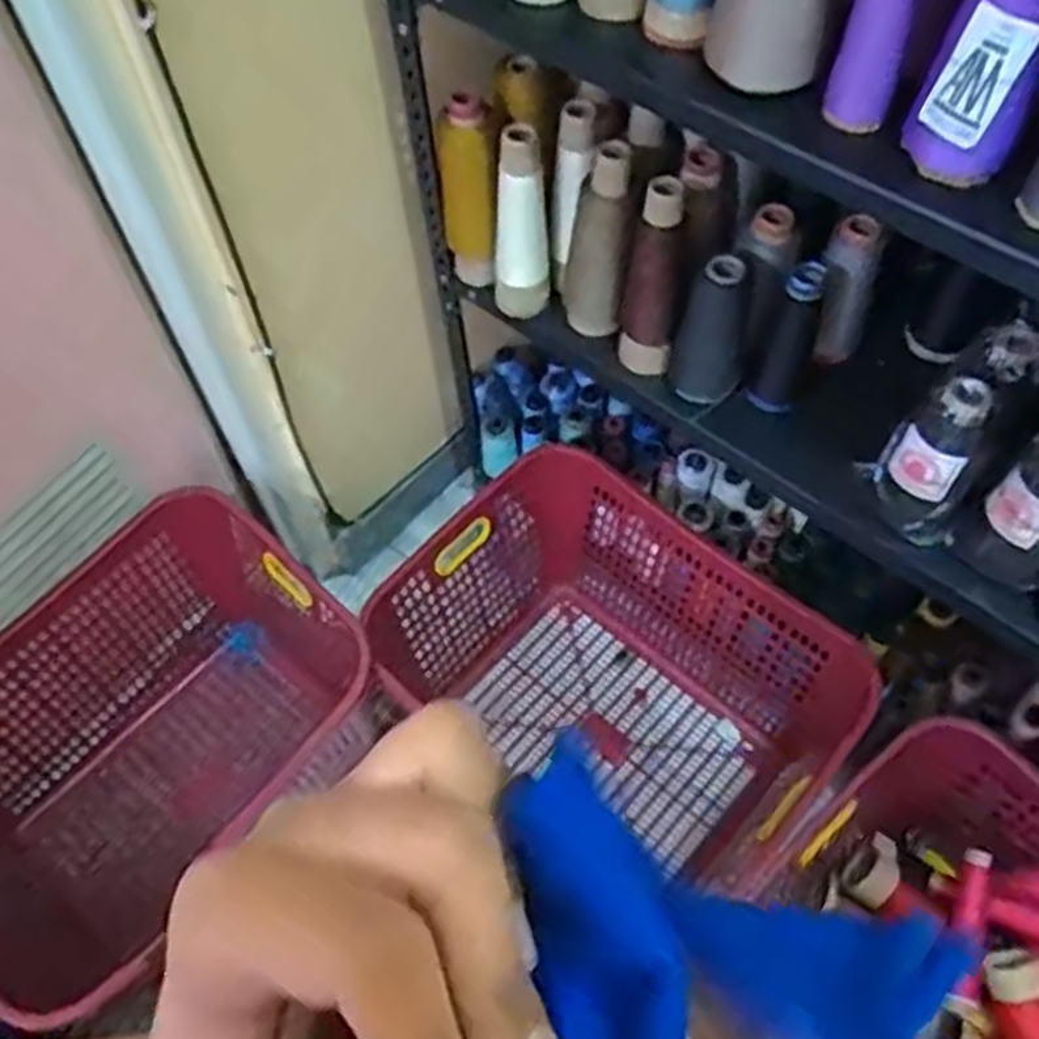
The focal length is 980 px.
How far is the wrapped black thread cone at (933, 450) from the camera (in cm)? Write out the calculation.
Endpoints: (880, 511), (995, 398)
Actual size ≈ 15.3 cm
Apparent size = √((995 - 880)² + (511 - 398)²) = 161 px
Distance = focal length × actual size / apparent size = 980 × 15.3 / 161 = 93.1 cm
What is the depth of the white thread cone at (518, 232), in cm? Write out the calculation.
Endpoints: (520, 122), (520, 319)
Actual size ≈ 21.3 cm
Apparent size = 319 - 122 = 197 px
Distance = focal length × actual size / apparent size = 980 × 21.3 / 197 = 106.0 cm
